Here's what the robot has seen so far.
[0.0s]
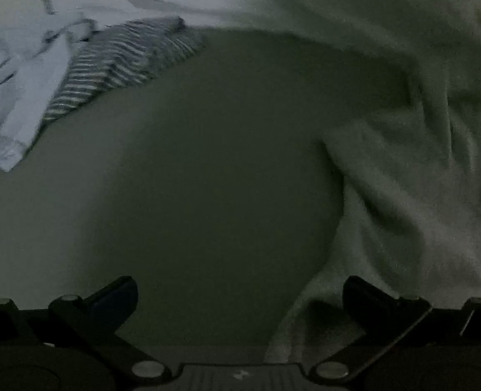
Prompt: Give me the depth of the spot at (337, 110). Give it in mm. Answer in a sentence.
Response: Its depth is about 308mm.

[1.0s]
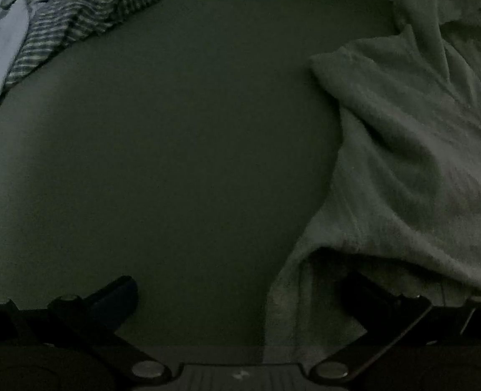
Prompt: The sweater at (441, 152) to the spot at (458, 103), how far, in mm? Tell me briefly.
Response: 94mm or so.

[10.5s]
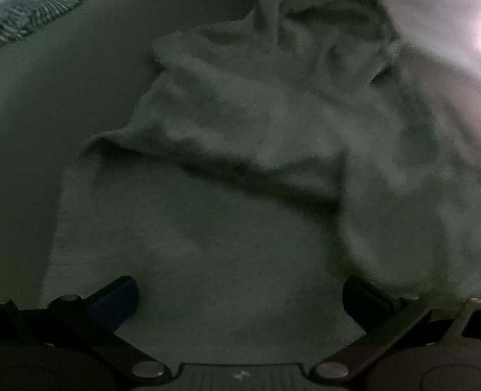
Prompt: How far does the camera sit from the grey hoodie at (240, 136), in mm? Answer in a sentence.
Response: That's 197mm.

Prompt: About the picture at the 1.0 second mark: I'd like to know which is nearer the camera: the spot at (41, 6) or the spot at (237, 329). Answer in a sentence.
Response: That would be the spot at (237, 329).

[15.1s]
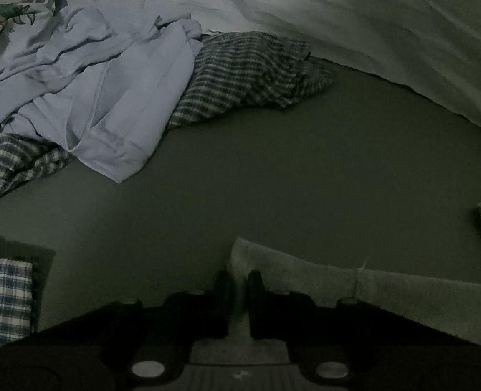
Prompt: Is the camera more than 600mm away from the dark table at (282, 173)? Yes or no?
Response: no

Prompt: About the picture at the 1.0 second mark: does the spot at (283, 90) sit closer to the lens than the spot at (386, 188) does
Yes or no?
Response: no

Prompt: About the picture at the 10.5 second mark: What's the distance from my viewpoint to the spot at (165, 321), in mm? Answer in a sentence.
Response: The depth is 139mm.

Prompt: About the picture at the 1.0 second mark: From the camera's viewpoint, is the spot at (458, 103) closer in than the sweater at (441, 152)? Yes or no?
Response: no

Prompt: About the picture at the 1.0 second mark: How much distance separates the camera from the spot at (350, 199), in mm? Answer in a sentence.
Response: It's roughly 148mm from the lens.

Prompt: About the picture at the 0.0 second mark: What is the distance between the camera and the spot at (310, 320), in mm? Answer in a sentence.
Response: I'd say 155mm.

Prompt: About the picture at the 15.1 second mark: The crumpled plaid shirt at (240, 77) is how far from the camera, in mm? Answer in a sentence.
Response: It's about 284mm away.

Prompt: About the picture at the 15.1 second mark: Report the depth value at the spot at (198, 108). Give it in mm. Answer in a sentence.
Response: It's 265mm away.

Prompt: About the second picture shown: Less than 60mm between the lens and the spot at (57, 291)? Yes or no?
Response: no

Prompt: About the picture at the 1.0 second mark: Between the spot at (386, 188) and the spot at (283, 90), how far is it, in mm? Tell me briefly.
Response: Just about 116mm.

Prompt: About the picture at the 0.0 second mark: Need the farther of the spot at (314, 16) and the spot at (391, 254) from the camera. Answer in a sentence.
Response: My answer is the spot at (314, 16).

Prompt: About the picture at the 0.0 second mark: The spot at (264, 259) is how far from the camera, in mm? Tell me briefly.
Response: Looks like 199mm.

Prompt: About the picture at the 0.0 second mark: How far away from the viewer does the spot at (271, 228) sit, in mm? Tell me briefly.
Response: Somewhere near 215mm.

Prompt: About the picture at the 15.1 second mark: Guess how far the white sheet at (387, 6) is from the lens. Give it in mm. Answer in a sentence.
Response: The white sheet at (387, 6) sits about 350mm away.

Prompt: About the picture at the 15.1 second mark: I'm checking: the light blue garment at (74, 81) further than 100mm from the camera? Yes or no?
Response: yes

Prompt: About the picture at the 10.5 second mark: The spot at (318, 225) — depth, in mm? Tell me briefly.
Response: Somewhere near 185mm.

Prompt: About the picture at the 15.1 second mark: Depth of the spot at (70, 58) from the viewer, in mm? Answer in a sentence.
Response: The camera is 229mm from the spot at (70, 58).

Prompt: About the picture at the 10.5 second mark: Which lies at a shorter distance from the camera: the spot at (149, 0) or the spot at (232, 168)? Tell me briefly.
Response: the spot at (232, 168)

